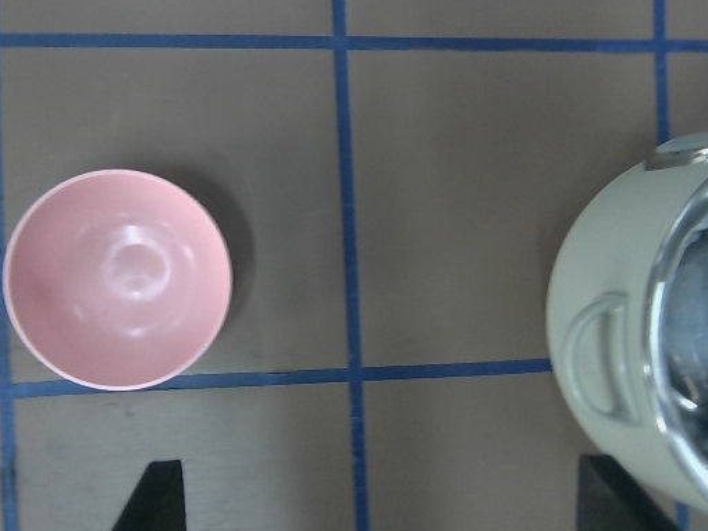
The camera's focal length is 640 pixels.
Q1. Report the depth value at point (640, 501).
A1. 12.6 centimetres

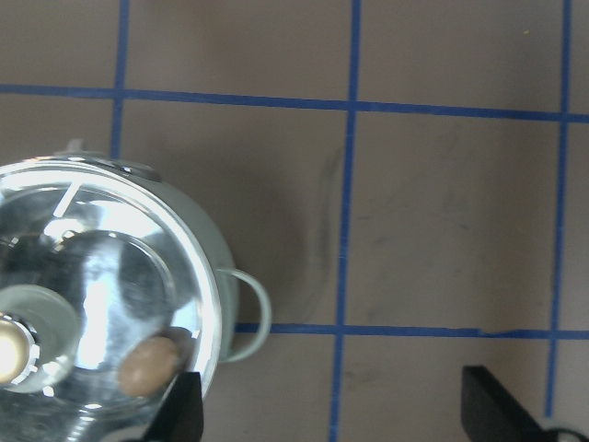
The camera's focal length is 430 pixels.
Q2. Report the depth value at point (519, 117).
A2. 44.1 centimetres

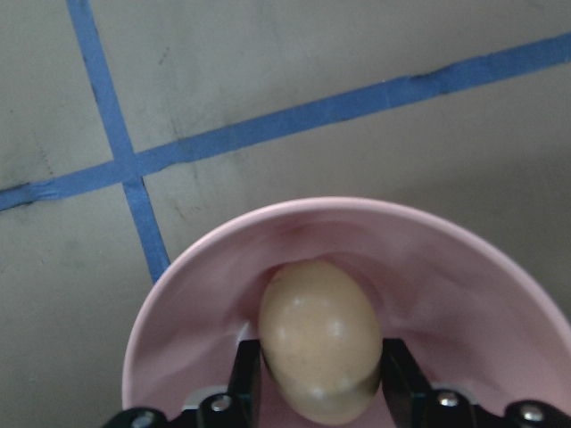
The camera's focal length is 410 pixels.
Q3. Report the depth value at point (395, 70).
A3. 15.2 centimetres

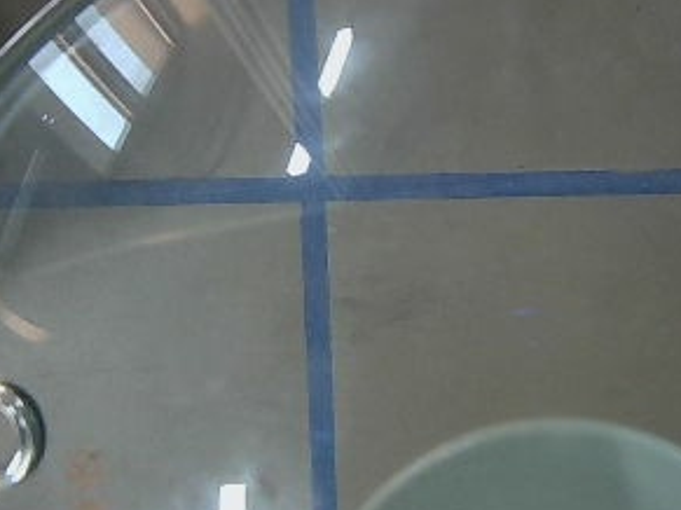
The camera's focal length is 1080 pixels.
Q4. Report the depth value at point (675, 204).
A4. 41.9 centimetres

